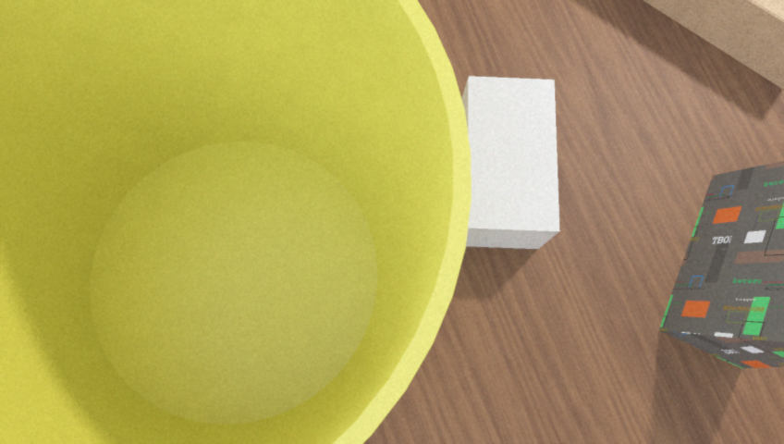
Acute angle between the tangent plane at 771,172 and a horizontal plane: 70 degrees
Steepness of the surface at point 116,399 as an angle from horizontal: 74 degrees
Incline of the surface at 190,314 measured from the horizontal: 0 degrees
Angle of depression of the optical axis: 75 degrees
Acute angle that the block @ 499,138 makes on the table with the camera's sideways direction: 88 degrees
